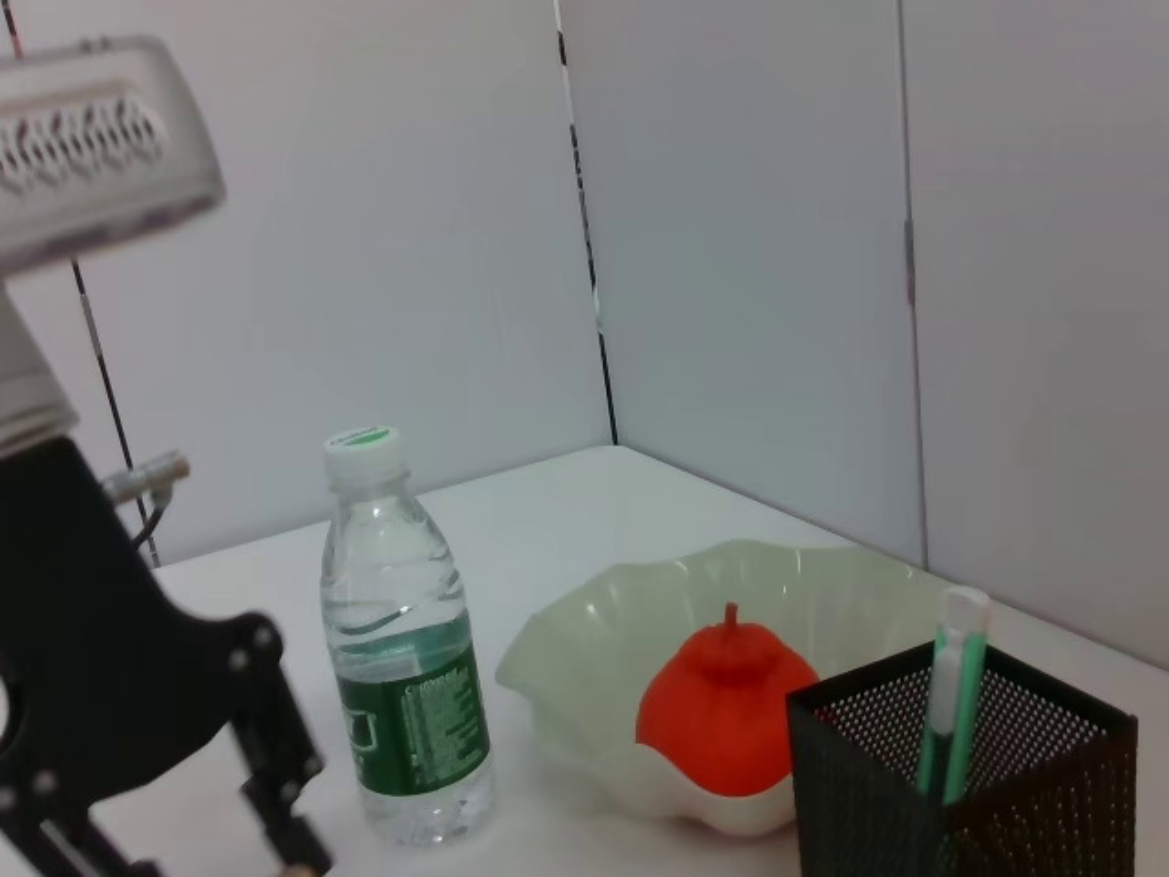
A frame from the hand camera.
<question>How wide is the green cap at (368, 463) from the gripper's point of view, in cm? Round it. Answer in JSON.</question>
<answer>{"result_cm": 3}</answer>
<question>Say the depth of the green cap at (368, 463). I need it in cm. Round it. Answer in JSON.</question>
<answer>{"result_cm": 44}</answer>
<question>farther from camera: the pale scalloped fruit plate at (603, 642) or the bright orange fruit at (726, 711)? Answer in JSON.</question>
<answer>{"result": "pale scalloped fruit plate"}</answer>
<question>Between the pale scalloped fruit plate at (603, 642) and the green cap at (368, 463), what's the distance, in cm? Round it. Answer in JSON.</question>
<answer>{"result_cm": 19}</answer>
